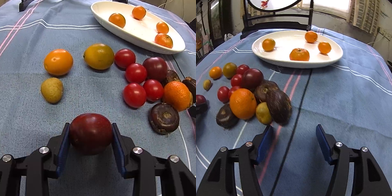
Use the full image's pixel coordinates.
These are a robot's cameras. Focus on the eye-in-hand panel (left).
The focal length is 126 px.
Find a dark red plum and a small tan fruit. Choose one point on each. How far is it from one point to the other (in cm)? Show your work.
Dark red plum: at (91, 136), depth ≈ 8.9 cm
Small tan fruit: at (51, 90), depth ≈ 12.7 cm
Gap in the image plane ≈ 5.4 cm
Depth gap = 12.7 - 8.9 = 3.8 cm
Straight-line distance = √(gap in the image plane² + depth gap²) = √(5.4² + 3.8²) = 6.6 cm
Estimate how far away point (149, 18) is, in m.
0.320
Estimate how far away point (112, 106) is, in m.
0.149
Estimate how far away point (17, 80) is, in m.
0.146
